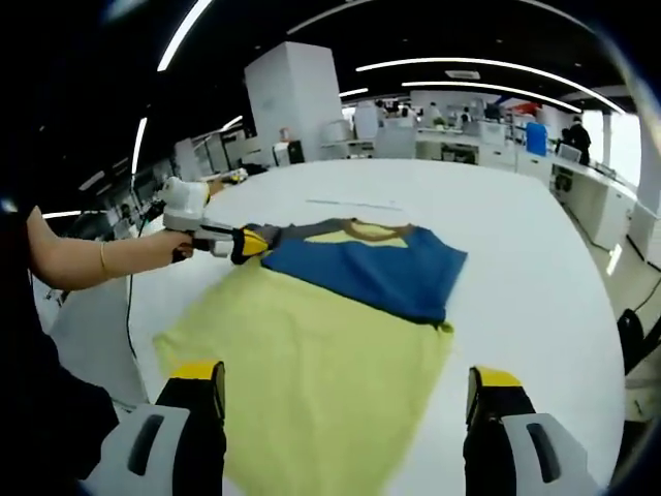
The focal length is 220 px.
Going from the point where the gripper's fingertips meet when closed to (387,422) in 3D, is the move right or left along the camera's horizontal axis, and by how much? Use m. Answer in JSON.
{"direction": "right", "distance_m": 0.026}

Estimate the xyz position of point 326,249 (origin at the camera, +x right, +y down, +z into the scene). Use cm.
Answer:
(-2.5, -2.8, 36.5)

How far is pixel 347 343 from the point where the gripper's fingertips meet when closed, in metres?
0.092

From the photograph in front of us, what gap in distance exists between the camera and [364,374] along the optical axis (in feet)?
0.604

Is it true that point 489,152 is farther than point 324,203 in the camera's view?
Yes

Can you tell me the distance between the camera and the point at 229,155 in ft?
15.197

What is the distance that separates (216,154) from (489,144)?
19.542 ft

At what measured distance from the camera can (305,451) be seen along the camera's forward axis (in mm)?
129

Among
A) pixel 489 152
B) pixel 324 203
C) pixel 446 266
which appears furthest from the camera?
pixel 489 152

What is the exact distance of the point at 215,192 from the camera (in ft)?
3.832

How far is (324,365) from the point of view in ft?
0.652

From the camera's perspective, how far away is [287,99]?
222.7 centimetres

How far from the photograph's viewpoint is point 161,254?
9.86 inches

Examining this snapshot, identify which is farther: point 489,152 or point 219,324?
point 489,152

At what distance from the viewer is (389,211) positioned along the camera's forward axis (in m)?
0.466

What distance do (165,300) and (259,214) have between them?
37.0 centimetres

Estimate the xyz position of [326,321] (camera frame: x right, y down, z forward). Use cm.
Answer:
(-1.7, 6.4, 24.5)

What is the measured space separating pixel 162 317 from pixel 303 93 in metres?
3.072

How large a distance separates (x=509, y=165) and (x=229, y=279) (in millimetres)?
2323

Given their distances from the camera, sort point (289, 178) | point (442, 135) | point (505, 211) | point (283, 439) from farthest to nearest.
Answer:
point (442, 135) > point (289, 178) > point (505, 211) > point (283, 439)

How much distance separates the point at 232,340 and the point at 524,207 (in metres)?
0.674

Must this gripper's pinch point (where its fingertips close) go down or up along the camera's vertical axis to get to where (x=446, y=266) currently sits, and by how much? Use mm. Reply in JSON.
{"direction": "up", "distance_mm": 56}

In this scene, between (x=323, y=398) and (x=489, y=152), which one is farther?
(x=489, y=152)

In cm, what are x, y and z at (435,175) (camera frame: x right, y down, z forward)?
(32.5, -31.8, 67.0)

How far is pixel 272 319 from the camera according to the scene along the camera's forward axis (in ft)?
0.851

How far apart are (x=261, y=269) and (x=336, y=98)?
348.9 cm

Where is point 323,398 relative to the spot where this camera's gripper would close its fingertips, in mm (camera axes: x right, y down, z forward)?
(-27, 62, 42)
